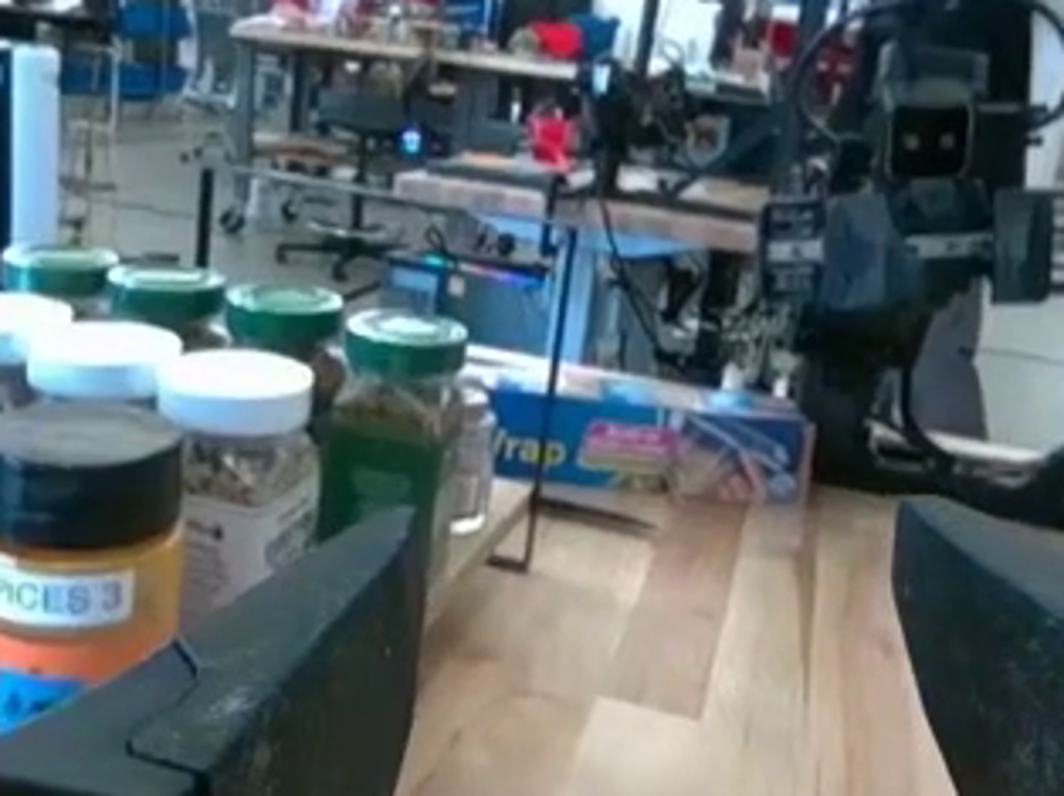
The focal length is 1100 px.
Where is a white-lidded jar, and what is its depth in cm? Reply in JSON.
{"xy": [96, 360], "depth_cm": 32.1}
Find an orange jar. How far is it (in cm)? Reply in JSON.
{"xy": [79, 489], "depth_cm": 23.8}
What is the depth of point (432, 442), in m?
0.393
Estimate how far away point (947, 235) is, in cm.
58.1
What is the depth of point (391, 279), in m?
2.902
